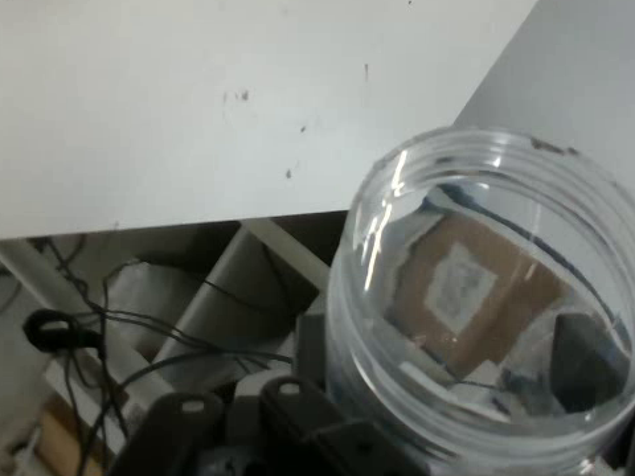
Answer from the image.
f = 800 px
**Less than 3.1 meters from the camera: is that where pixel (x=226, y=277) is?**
yes

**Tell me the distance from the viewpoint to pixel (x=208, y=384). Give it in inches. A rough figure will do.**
67 inches

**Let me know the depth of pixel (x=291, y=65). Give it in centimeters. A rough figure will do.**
54 centimeters

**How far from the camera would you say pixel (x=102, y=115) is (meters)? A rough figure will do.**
0.43 meters

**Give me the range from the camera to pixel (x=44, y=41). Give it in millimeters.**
368 millimeters

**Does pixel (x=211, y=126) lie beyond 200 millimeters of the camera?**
yes

